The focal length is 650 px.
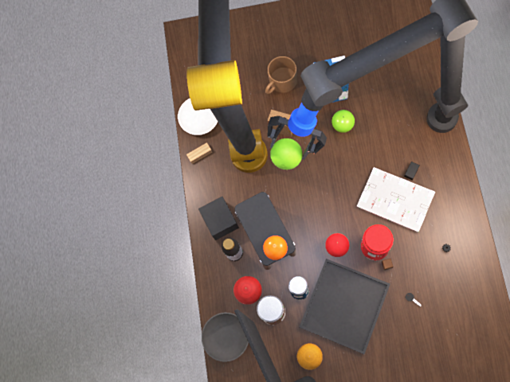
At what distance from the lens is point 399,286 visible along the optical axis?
1.897m

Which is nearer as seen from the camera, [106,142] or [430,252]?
[430,252]

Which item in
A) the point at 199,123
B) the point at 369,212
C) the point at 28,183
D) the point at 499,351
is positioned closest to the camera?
the point at 499,351

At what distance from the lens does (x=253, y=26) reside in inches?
85.66

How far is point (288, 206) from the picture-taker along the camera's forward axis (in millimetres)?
1996

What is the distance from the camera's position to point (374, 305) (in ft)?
6.189

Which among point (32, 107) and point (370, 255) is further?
point (32, 107)

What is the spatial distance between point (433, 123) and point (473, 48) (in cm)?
112.6

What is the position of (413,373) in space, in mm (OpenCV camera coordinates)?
(445, 512, 1828)

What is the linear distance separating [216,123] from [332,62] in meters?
0.409

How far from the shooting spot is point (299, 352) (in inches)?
71.89

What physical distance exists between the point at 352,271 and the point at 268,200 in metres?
0.325

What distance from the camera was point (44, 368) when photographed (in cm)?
272.9

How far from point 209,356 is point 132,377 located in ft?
3.111

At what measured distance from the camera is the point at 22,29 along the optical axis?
319.0 centimetres

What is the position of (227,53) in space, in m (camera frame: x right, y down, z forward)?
(-0.055, -0.277, 1.318)

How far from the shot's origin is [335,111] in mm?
2064
